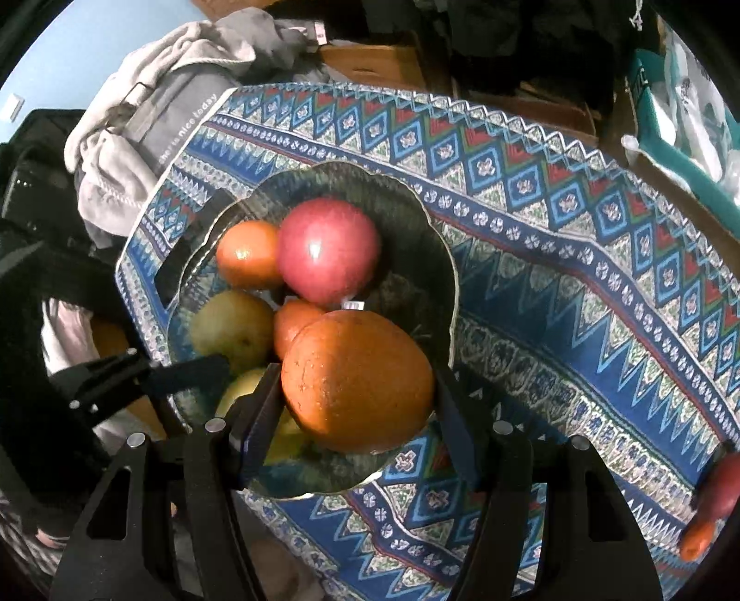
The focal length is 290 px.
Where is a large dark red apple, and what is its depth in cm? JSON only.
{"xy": [327, 242], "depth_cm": 16.5}
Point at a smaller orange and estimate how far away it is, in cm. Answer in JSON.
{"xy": [248, 249], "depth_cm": 20.2}
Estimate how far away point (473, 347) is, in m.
0.16
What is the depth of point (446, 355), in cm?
13.3
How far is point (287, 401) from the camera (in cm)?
10.2
